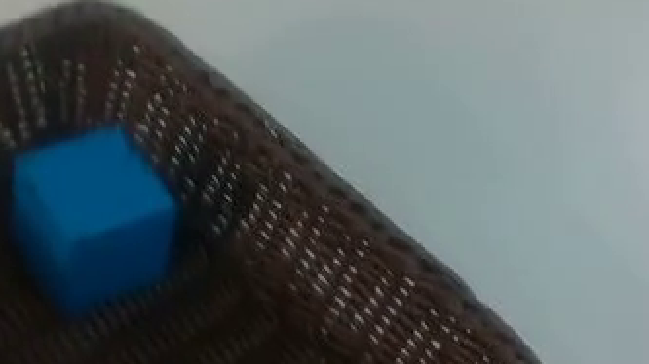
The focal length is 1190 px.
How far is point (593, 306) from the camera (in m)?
0.60
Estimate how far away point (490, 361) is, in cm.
48.1
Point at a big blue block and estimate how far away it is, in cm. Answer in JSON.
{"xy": [90, 213], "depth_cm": 47.8}
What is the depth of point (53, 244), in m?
0.48
